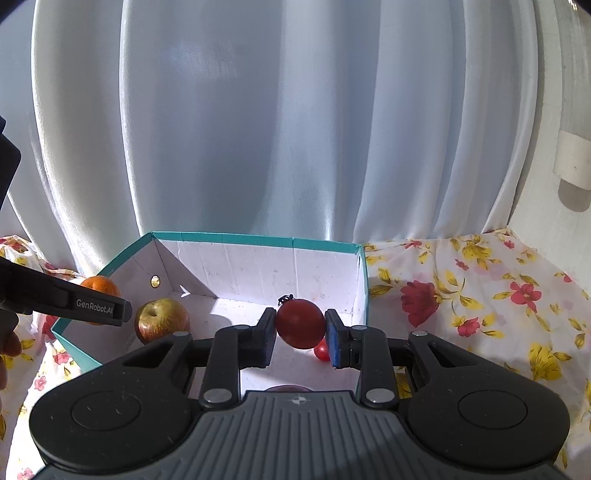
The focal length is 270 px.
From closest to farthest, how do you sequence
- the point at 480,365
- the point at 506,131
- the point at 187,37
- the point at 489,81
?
the point at 480,365 → the point at 187,37 → the point at 489,81 → the point at 506,131

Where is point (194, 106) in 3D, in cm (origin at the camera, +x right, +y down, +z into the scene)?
(-13.5, -18.4, 30.2)

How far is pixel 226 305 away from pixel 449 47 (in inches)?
19.81

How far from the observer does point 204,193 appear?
375mm

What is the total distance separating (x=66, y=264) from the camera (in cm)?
40.3

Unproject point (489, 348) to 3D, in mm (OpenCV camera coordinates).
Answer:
(240, 125, 268)

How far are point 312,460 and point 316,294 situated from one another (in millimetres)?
306

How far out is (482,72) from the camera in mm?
298

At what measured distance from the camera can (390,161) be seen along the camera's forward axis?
0.391 m

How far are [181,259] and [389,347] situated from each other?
0.335m

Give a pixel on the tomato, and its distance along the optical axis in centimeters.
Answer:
[300, 323], 12.7 centimeters

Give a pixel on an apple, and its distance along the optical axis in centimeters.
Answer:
[163,319], 27.7 centimeters

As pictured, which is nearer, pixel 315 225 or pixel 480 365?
pixel 480 365

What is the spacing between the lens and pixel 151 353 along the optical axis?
0.074 meters

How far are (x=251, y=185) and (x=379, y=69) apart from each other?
249mm

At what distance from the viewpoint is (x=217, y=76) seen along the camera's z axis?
291 millimetres

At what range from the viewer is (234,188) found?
387 mm

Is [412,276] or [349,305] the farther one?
[412,276]

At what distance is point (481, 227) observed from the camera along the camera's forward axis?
1.670 ft
